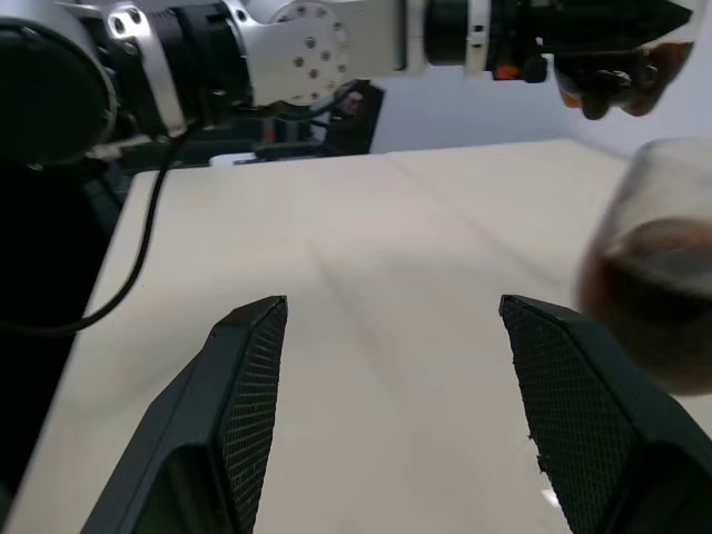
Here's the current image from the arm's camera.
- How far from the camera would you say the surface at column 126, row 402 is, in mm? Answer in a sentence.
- In camera coordinates, the surface at column 126, row 402 has a depth of 271 millimeters.
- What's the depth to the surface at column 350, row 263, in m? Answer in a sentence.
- The z-distance from the camera to the surface at column 350, row 263 is 0.412 meters.
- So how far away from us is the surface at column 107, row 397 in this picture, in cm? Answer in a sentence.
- The surface at column 107, row 397 has a depth from the camera of 27.3 centimeters.
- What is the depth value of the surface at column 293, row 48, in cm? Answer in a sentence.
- From the viewpoint of this photo, the surface at column 293, row 48 is 23.6 centimeters away.
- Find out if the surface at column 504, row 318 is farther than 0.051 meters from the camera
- yes
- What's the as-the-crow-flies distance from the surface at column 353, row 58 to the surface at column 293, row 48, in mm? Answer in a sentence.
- The distance of the surface at column 353, row 58 from the surface at column 293, row 48 is about 38 millimeters.
